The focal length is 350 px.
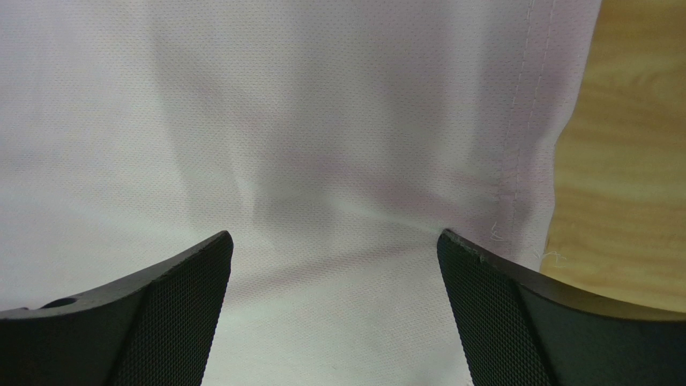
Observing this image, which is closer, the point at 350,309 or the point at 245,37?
the point at 245,37

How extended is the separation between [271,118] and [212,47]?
0.117ft

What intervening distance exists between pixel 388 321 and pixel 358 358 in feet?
0.111

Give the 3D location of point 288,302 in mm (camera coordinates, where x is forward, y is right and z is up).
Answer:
(185, -27, -59)

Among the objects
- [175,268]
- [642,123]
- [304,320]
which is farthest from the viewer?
[304,320]

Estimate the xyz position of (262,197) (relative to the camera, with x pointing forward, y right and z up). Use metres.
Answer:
(0.161, -0.035, -0.003)

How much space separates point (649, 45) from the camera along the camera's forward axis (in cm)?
10.8

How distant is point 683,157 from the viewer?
0.119 meters

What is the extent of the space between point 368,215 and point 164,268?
3.33 inches

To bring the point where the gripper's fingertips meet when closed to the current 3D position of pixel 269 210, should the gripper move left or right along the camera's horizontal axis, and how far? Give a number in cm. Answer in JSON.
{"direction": "left", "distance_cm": 3.2}

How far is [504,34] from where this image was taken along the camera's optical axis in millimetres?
115

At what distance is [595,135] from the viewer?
0.400 feet

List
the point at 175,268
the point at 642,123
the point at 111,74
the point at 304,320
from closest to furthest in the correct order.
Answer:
1. the point at 175,268
2. the point at 642,123
3. the point at 111,74
4. the point at 304,320

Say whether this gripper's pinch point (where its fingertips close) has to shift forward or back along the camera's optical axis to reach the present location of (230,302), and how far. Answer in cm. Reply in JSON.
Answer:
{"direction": "forward", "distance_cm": 4.4}

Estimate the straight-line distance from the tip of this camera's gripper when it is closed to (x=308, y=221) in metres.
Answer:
0.018

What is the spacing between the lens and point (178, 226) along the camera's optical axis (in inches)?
7.03

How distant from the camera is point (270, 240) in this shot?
17.0cm

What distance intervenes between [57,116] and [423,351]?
0.218 metres

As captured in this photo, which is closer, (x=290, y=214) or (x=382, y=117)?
(x=382, y=117)

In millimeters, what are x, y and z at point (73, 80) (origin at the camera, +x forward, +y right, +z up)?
(156, -121, 51)

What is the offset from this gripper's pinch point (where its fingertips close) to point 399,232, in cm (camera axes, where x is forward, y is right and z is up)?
(0.4, 2.8, -0.1)

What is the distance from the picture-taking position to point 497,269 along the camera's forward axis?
0.310 feet

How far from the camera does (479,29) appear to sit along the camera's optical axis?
11.6 centimetres

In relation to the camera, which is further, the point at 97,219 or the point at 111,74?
the point at 97,219

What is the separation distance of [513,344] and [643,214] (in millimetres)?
90

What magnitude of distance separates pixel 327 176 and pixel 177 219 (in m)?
0.085

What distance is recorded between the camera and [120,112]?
15.8 centimetres
